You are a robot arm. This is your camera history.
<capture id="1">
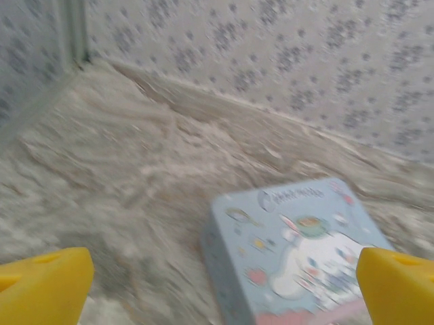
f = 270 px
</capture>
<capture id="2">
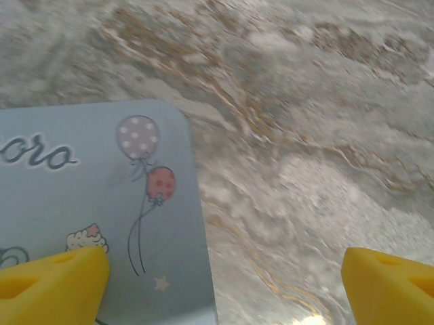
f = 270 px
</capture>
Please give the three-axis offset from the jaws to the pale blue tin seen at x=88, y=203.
Left 0.050 m, then up 0.016 m, then forward 0.013 m.
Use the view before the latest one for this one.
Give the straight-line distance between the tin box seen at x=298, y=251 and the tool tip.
0.165 m.
